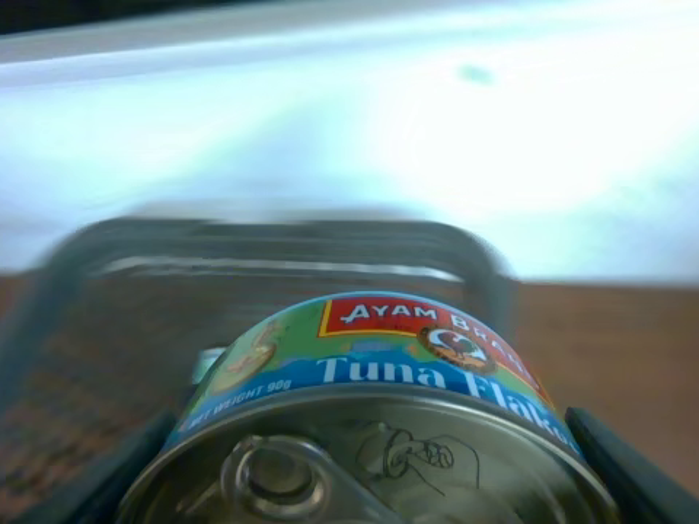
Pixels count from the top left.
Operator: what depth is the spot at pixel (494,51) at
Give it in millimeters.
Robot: Around 400mm.
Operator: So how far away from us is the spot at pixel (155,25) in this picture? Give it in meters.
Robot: Around 0.469m.
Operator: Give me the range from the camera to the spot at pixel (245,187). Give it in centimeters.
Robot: Around 60.0cm.
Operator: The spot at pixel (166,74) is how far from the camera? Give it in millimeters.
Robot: Around 485mm.
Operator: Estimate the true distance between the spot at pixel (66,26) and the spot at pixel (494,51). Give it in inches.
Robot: Around 17.1in.
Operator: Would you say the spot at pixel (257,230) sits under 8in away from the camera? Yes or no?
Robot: No.
